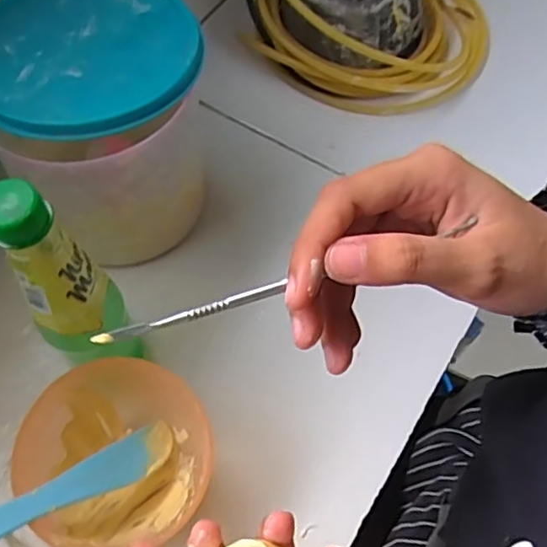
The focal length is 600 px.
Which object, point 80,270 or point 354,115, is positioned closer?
point 80,270

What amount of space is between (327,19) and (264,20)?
71 mm

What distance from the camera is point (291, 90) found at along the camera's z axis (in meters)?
0.617

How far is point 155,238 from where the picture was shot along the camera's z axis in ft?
1.612

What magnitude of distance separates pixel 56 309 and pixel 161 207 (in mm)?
151

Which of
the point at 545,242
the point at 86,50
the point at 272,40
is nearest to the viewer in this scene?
the point at 545,242

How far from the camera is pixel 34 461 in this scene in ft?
1.298

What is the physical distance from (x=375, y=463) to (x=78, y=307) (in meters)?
0.243

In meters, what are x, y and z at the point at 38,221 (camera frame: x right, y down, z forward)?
(-0.114, -0.025, 0.286)

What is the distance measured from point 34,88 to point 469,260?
31.5 cm

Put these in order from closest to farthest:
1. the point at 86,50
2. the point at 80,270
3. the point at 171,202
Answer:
the point at 80,270, the point at 86,50, the point at 171,202

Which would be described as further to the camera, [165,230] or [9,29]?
[165,230]

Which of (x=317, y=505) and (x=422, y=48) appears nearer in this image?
(x=317, y=505)

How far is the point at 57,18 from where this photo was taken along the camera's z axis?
0.428 metres

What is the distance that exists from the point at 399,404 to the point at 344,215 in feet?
0.893

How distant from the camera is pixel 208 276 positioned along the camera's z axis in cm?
53.0

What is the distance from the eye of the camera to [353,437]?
44.8 centimetres

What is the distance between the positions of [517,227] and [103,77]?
0.295m

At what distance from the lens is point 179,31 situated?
42.6 centimetres

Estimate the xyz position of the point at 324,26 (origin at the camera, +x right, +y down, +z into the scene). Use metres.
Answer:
(0.046, -0.219, 0.531)

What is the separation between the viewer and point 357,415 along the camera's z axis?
452 mm

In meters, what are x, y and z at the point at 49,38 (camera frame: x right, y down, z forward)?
(-0.159, -0.167, 0.419)

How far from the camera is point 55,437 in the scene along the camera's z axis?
0.405 metres
